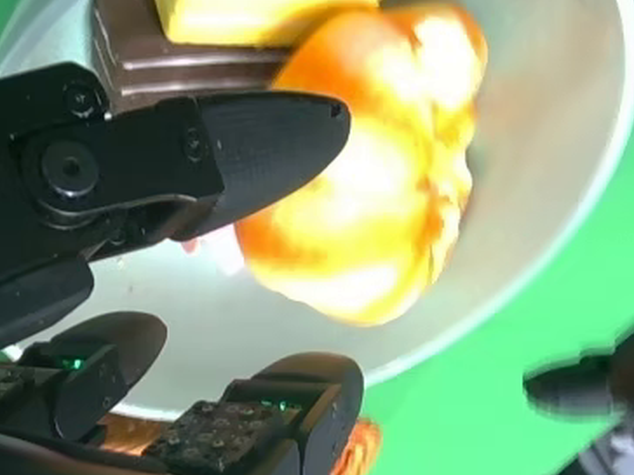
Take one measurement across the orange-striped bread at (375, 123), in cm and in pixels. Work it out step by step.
Actual size ≈ 9.8 cm
Endpoints: (325, 314), (406, 8)
Size in the image = √((406 - 325)² + (314 - 8)²) = 317 px
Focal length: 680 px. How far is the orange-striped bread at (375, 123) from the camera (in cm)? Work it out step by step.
Depth = focal length · actual size / size in the image = 680 · 9.8 / 317 = 21.0 cm
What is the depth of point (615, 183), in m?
0.366
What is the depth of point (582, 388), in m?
0.253
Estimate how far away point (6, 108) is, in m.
0.079
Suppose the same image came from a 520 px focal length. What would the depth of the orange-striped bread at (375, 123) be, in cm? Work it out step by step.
Depth = focal length · actual size / size in the image = 520 · 9.8 / 317 = 16.1 cm
